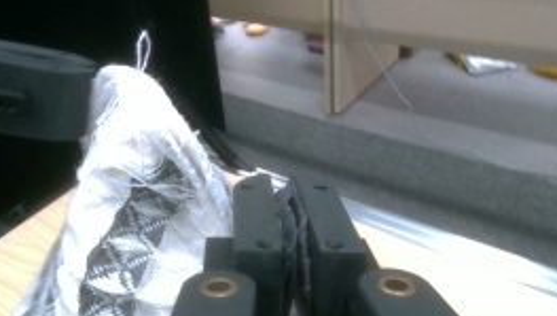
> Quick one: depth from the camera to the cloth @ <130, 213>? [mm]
115mm
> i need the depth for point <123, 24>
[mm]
1405mm
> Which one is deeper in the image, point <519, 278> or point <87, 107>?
Point <519, 278>
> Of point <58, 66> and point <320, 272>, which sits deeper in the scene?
Point <58, 66>
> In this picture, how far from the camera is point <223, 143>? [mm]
1583mm
